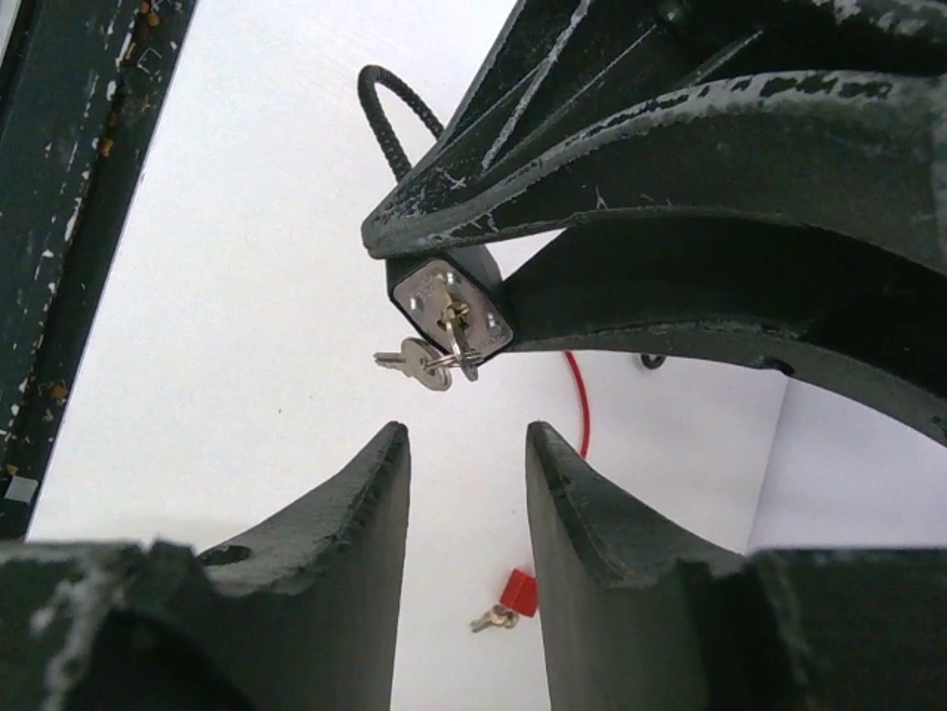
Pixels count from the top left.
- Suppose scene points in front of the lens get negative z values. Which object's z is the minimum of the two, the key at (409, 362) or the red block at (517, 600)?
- the red block
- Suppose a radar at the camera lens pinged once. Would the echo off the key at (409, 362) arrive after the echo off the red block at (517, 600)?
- no
